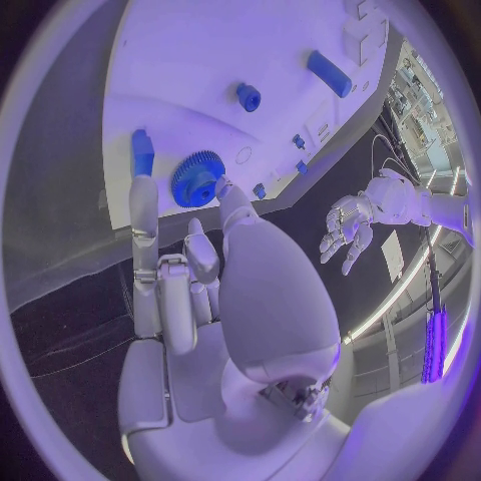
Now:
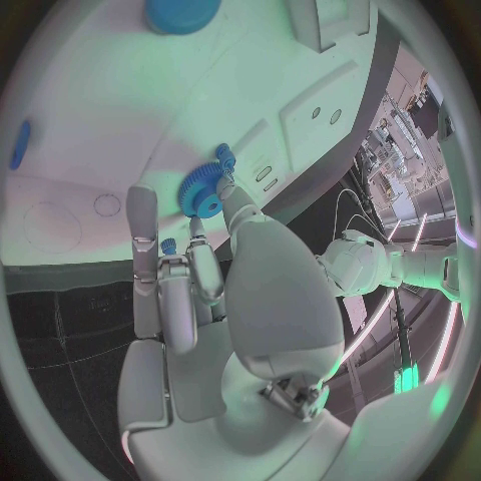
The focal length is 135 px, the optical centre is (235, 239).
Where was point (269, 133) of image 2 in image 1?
[330, 103]
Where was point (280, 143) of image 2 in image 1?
[333, 107]
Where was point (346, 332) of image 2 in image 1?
[383, 282]
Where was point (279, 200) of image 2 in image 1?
[326, 147]
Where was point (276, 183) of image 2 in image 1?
[328, 134]
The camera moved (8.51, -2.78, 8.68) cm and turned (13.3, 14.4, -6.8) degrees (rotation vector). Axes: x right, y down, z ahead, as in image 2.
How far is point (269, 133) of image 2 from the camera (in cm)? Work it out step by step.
Same point in image 1: (330, 103)
Lens distortion: too large to triangulate
Depth by eye ≈ 11.4 cm
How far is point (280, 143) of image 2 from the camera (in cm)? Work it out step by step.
Same point in image 1: (333, 107)
Lens distortion: too large to triangulate
Depth by eye ≈ 14.0 cm
